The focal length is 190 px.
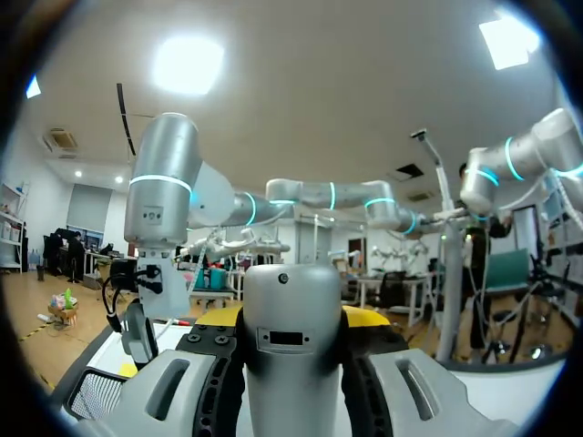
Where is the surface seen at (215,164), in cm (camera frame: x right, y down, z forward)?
(-145.4, -109.9, 313.8)

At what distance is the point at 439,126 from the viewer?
1677 mm

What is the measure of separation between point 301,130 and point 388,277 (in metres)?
2.326

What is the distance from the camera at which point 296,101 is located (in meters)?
1.777

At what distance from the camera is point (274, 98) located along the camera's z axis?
5.725 ft

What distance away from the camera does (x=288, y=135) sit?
2.401m

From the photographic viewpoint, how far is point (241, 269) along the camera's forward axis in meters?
4.857

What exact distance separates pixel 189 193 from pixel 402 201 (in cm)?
511.3

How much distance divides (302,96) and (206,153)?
189.2cm

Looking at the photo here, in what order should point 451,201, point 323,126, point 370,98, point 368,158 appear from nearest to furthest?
point 451,201, point 370,98, point 323,126, point 368,158

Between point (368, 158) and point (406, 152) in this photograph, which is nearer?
point (406, 152)

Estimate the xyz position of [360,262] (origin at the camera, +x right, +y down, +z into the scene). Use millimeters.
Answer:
(1866, 1090, 5353)

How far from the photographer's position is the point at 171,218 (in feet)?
0.648

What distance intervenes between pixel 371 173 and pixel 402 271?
1.819 metres

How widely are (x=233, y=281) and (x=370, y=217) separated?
16.166ft

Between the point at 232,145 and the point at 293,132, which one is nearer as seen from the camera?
the point at 293,132

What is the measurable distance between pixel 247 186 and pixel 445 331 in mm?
4164

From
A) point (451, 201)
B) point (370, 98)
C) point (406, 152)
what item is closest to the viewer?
point (451, 201)

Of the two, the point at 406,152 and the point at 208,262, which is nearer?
the point at 208,262

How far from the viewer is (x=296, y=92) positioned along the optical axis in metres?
1.647

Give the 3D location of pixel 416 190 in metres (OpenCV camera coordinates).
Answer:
(2.721, -0.783, 3.707)

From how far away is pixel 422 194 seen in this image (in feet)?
12.581

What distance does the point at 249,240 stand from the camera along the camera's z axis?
1.562 m
